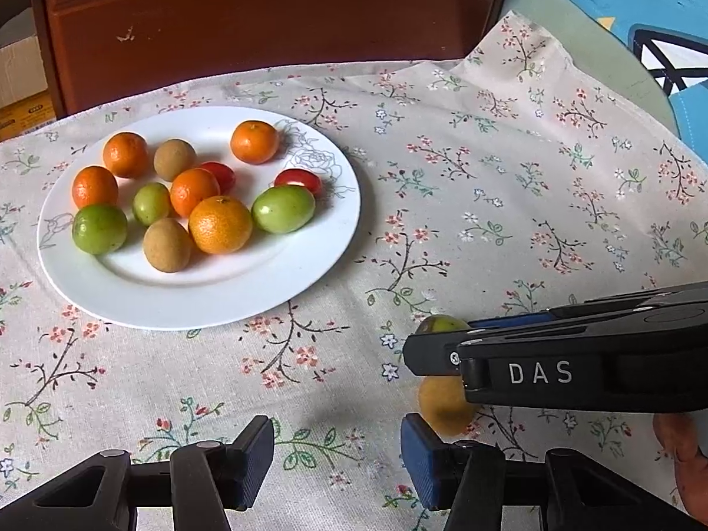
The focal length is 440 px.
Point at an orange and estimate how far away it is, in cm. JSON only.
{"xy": [221, 221], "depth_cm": 22.2}
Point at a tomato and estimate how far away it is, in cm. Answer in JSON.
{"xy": [296, 177], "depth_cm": 25.7}
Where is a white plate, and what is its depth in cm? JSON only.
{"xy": [119, 288], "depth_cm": 21.4}
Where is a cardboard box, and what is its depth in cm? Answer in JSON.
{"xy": [2, 99], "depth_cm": 33.4}
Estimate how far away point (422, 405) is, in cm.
19.5
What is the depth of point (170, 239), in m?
0.21
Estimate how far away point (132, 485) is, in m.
0.09
